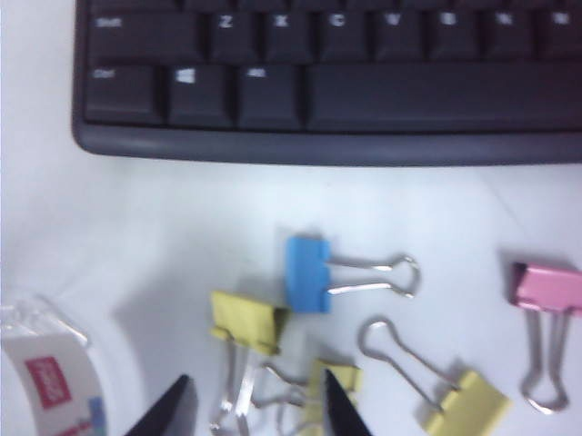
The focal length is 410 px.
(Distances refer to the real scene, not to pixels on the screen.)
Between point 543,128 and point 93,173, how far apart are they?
0.534 ft

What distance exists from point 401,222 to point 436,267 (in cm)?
2.1

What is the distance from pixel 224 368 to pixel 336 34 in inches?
4.76

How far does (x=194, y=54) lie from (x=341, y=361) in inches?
4.60

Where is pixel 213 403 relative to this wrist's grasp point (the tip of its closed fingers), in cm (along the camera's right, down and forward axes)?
(-2.0, 2.4, 4.5)

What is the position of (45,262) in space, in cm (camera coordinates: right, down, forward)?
(-9.1, 1.5, 15.0)

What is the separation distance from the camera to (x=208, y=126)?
142mm

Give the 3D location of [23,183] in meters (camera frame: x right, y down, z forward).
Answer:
(-0.104, -0.014, 0.156)

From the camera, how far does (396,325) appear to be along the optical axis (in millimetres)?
145

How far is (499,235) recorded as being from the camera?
0.152 metres

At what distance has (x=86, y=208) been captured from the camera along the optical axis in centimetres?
15.4

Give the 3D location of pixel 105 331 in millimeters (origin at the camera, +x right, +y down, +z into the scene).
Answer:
(-67, 39, 145)

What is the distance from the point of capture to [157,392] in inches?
5.53

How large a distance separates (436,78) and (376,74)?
0.020 m

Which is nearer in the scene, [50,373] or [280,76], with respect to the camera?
[50,373]

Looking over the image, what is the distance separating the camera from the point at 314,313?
0.146 metres

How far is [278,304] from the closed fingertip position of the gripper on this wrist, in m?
0.052

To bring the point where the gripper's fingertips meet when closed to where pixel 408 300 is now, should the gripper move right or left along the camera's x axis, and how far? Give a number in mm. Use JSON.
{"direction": "right", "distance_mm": 48}

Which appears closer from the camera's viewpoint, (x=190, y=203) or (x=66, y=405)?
(x=66, y=405)

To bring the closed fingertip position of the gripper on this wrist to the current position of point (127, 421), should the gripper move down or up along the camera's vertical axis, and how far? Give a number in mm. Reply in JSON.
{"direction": "down", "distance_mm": 30}

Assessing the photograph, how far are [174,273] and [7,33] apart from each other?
12.5cm

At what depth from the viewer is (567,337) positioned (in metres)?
0.144

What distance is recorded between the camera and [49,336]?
0.123 metres

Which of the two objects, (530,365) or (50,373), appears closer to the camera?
(50,373)

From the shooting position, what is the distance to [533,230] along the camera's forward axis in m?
0.152
